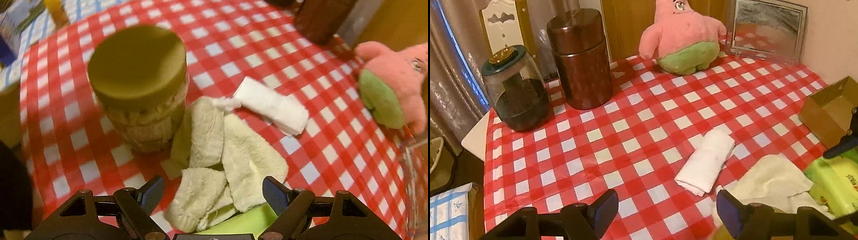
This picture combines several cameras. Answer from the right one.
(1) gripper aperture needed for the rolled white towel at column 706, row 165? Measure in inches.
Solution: It's about 2.1 inches across.
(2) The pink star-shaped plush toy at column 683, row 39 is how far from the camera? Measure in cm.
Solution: I'd say 46.7 centimeters.
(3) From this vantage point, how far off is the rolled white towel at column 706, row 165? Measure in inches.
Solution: 14.5 inches.
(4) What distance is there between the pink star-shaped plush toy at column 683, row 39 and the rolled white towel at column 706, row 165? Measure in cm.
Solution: 27.4 centimeters or so.
